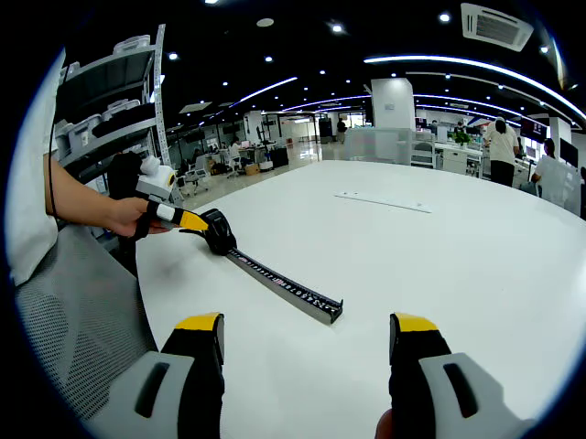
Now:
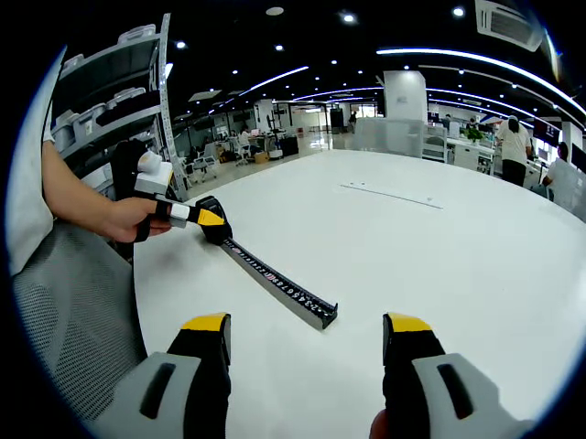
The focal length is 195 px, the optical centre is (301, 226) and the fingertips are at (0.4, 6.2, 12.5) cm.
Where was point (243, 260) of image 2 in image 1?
[250, 268]
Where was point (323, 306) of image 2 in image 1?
[329, 303]
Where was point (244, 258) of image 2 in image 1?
[250, 266]
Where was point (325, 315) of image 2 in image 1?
[332, 310]
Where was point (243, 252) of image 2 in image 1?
[249, 261]
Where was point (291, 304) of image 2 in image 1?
[300, 303]
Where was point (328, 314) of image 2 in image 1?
[335, 309]
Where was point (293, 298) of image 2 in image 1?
[302, 298]
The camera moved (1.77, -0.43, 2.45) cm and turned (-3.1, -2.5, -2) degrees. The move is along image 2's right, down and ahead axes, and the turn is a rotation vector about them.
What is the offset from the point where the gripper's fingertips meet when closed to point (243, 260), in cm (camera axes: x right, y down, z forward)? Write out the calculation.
Same point in image 1: (250, 268)
Lens distortion: too large to triangulate
Depth by eye ≈ 29.1 cm
Right of the camera ≈ -9.1 cm
Down from the camera ≈ 5.3 cm
From the fingertips = (right, down, depth) - fingertips = (-9.1, 5.3, 29.1) - (0.4, 6.2, 12.5) = (-9.5, -0.9, 16.6) cm
If I closed now, would that point be between the fingertips? no
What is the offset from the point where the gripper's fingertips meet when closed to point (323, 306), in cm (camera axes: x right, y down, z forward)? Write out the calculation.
Same point in image 1: (329, 303)
Lens distortion: small
Corrected for the turn = (329, 303) rotated by (3.1, 2.5, 2) degrees = (335, 293)
Parallax in y = 293 - 306 = -13 px
Pixels from centre = 293 - 226 = 67 px
Depth = (focal length × move down - pixels from centre × move ahead) / parallax = (195 × (-0.43) - 67 × 2.45) / (-13) = (-83.85 - 164.15) / (-13) = -248 / (-13) = 19.1 cm
Right of the camera ≈ 2.2 cm
Down from the camera ≈ 8.4 cm
From the fingertips = (right, down, depth) - fingertips = (2.2, 8.4, 19.1) - (0.4, 6.2, 12.5) = (1.8, 2.2, 6.6) cm
If I closed now, would that point be between the fingertips? no
